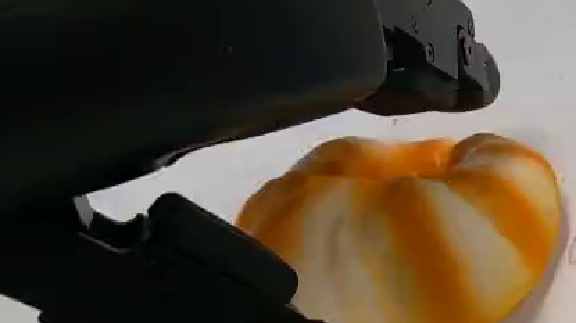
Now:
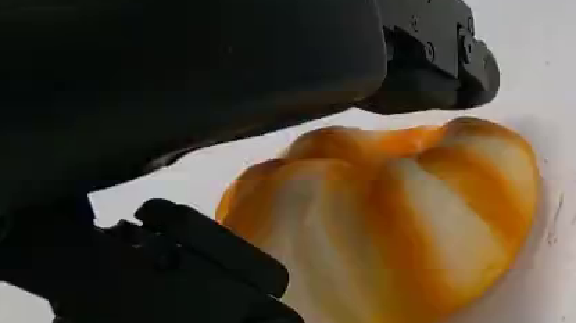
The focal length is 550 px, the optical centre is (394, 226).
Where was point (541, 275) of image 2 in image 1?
[563, 296]
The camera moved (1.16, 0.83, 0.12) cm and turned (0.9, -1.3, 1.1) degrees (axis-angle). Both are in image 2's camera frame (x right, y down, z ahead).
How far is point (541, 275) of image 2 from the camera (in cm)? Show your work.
Same point in image 1: (563, 296)
Lens distortion: small
Without the rotation = (563, 296) rotated by (-0.9, 1.3, -1.1) degrees = (579, 302)
Disparity in x = 579 - 541 = 38 px
Pixels from centre = 579 - 394 = 185 px
Depth = (focal length × move right - pixels from centre × move ahead) / disparity = (550 × 1.16 - 185 × 0.12) / 38 = (638 - 22.2) / 38 = 615.8 / 38 = 16.2 cm
